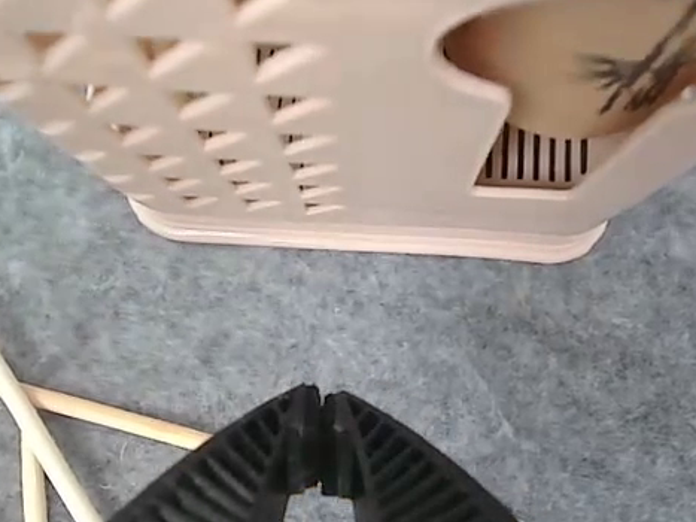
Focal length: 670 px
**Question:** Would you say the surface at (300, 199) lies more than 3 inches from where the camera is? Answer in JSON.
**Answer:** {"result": true}

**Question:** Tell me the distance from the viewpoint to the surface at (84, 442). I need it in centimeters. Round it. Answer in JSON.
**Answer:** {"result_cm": 19}

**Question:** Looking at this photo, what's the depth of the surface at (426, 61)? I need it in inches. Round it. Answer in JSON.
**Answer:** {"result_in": 4}

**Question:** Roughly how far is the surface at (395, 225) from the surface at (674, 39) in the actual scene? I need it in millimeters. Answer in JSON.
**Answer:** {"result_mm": 99}

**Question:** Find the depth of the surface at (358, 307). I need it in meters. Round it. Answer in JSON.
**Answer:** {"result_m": 0.20}

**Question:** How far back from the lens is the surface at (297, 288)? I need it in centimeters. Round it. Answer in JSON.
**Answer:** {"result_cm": 20}

